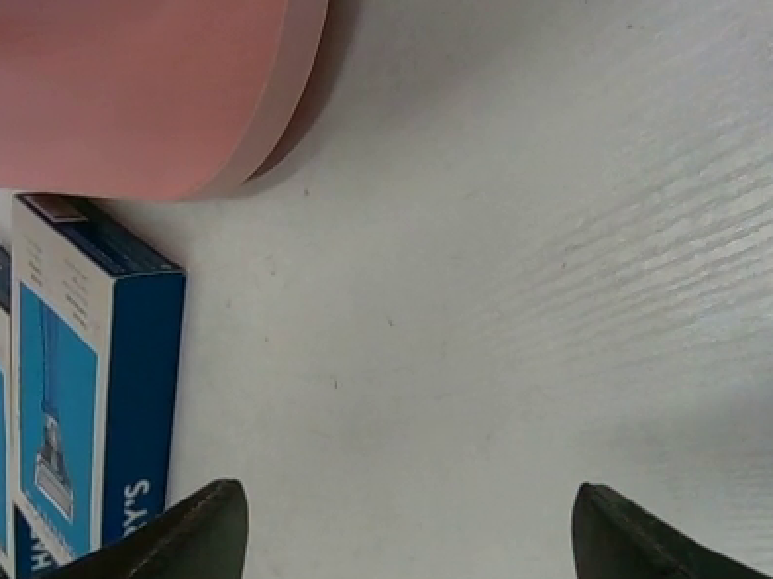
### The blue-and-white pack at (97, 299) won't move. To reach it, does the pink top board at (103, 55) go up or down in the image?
Down.

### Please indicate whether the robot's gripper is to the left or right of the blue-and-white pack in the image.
Right.

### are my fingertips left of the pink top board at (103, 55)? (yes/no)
No.

